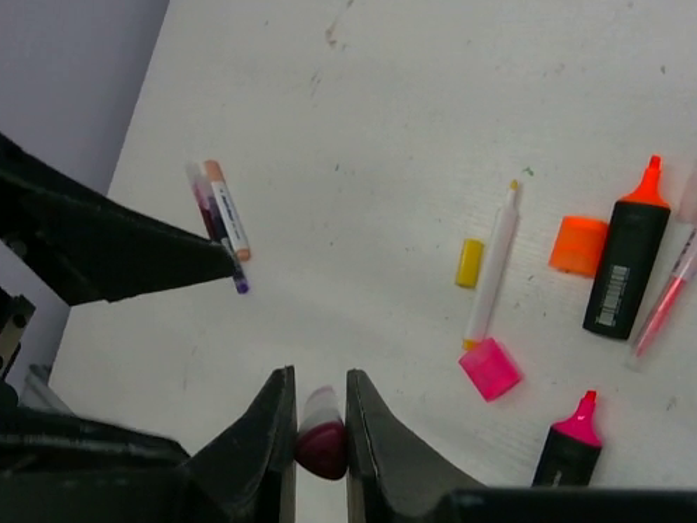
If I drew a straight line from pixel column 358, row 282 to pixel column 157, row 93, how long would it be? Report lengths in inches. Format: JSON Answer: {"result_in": 15.5}
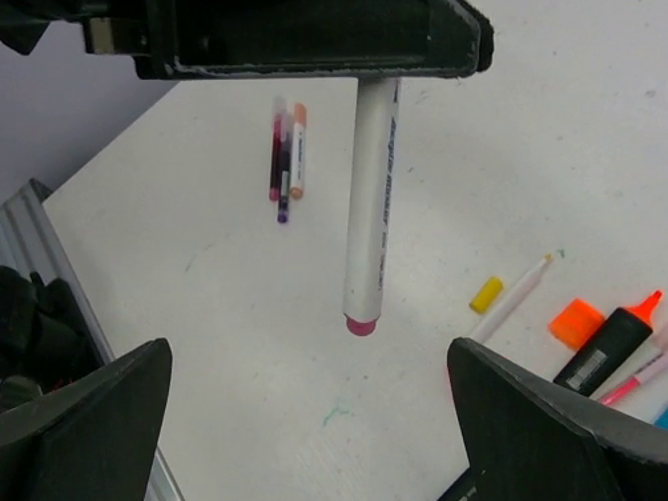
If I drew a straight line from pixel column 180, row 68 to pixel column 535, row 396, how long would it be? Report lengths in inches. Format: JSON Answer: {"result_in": 4.6}
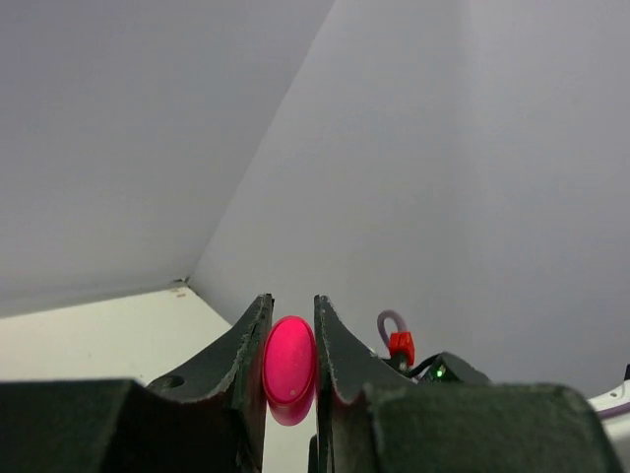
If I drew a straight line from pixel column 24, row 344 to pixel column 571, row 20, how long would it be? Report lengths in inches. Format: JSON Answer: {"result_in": 40.8}
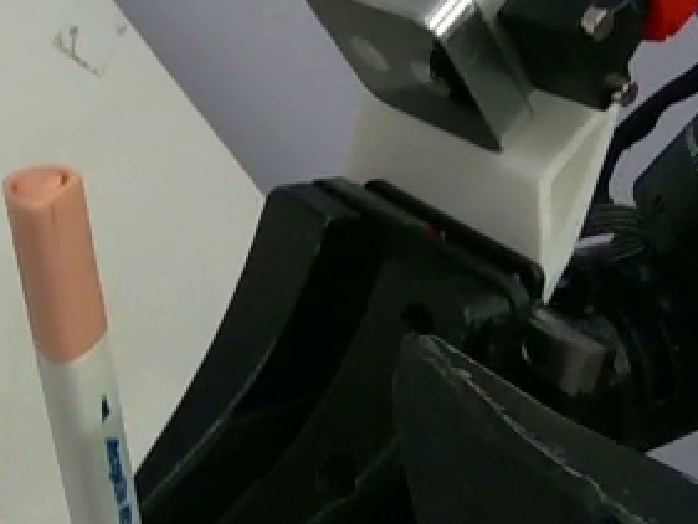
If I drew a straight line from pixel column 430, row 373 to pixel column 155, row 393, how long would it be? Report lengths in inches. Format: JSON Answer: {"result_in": 17.9}
